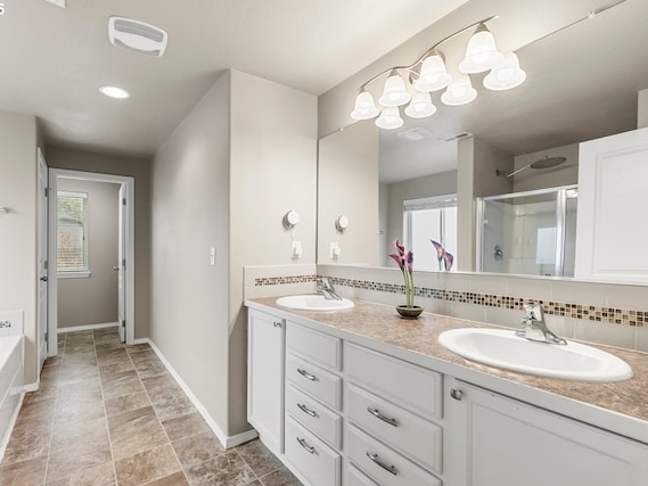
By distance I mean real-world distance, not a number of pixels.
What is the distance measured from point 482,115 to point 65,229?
212 inches

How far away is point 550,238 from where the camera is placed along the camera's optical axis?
136 cm

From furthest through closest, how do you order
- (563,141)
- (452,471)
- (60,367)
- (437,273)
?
(60,367)
(437,273)
(563,141)
(452,471)

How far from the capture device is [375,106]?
6.68ft

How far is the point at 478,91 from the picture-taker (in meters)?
1.60

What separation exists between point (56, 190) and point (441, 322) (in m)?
4.33

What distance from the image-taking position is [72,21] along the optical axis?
1.63 m

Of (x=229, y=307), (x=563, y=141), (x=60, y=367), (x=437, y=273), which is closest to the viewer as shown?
(x=563, y=141)

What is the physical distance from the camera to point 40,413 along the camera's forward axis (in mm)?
2467

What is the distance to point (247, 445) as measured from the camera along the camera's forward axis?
213cm

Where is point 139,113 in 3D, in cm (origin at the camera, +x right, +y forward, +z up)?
(-155, 279, 109)

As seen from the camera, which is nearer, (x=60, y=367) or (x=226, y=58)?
(x=226, y=58)

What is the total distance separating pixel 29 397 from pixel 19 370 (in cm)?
28

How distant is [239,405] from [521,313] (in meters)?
1.72

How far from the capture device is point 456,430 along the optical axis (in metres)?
1.02

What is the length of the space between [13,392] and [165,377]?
1118mm

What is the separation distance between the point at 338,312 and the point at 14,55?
2.37m

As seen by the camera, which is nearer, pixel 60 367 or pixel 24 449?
pixel 24 449

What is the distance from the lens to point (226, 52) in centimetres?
192

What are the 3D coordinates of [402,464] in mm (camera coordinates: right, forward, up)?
(269, 1165, -763)

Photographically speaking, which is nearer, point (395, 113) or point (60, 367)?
point (395, 113)

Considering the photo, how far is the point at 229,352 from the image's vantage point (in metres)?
2.11

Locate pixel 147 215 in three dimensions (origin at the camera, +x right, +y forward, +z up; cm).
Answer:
(-227, 428, 35)
